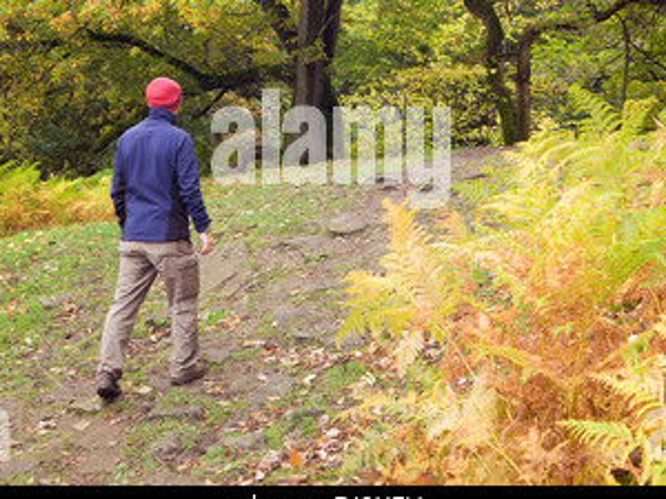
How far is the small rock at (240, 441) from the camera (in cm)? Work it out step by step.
Endpoints: (222, 446), (265, 437)
True size ≈ 26.5 cm
Size in pixels = √((265 − 222)² + (446 − 437)²) = 44 px
Focal length ≈ 750 px
Depth = focal length × true size / size in pixels = 750 × 26.5 / 44 = 451.7 cm
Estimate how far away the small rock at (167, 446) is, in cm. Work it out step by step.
Endpoints: (150, 447), (182, 447)
True size ≈ 19.7 cm
Size in pixels = 182 − 150 = 32 px
Depth = focal length × true size / size in pixels = 750 × 19.7 / 32 = 461.7 cm
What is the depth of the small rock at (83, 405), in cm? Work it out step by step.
Endpoints: (67, 405), (103, 404)
True size ≈ 26.4 cm
Size in pixels = √((103 − 67)² + (405 − 404)²) = 36 px
Depth = focal length × true size / size in pixels = 750 × 26.4 / 36 = 550.0 cm
